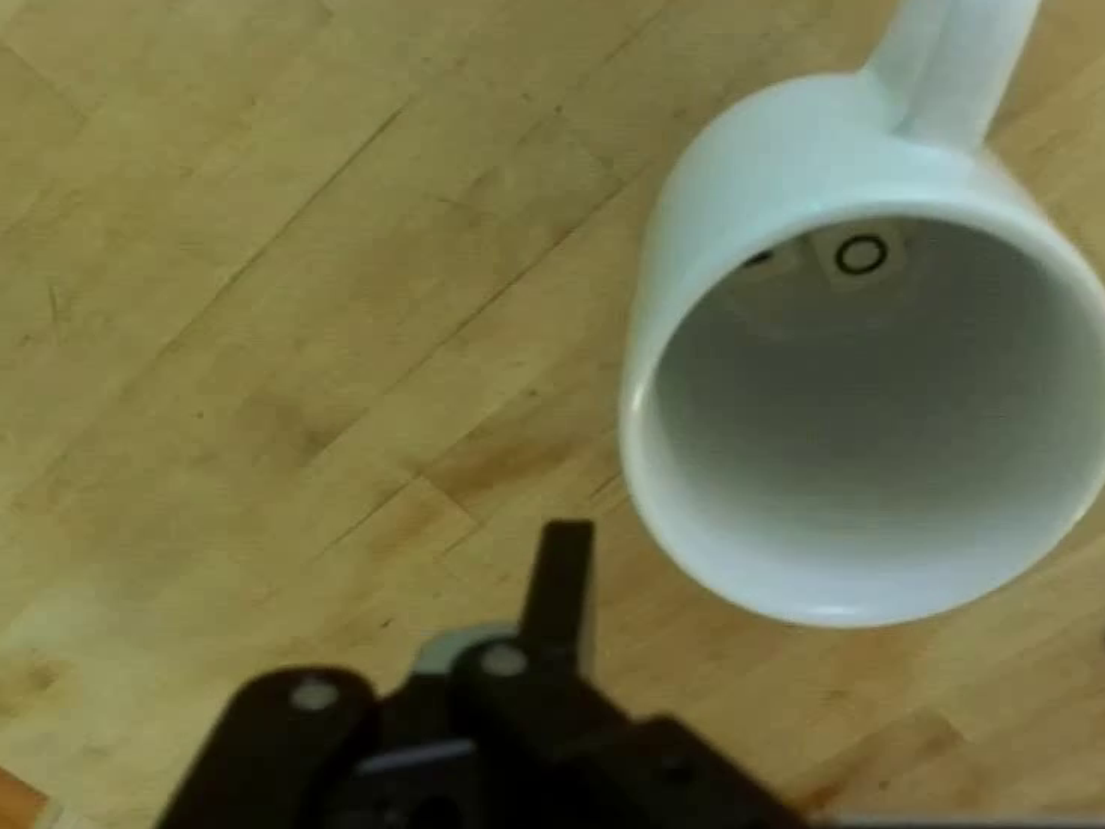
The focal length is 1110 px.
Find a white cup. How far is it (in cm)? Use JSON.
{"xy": [875, 397], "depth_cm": 25.2}
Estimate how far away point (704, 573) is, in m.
0.198
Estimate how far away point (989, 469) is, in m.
0.210
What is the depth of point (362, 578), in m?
0.330
